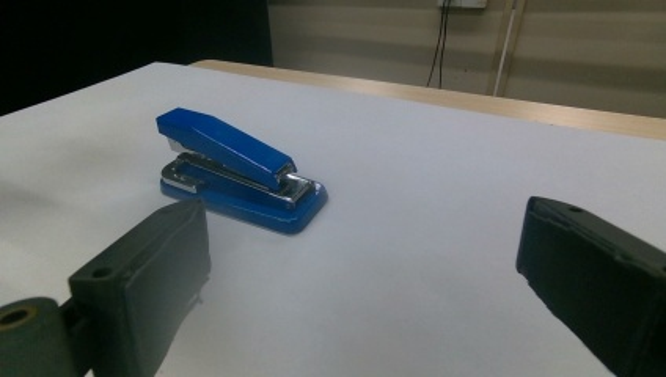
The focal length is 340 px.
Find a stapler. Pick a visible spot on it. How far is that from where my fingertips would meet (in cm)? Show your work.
Where the fingertips would meet: at (359, 208), depth: about 11.2 cm
Stapler: at (230, 170), depth: about 24.7 cm
Ahead = object depth - fingertip depth = 24.7 - 11.2 = 13.5 cm
Right of the fingertips: about -8.3 cm
Down from the fingertips: about -1.9 cm
Distance = sqrt(ahead^2 + right^2 + down^2) = sqrt(13.5^2 + (-8.3)^2 + (-1.9)^2) = 16.0 cm
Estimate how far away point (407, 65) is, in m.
1.42
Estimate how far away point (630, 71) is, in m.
1.13
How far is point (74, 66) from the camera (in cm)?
75.9
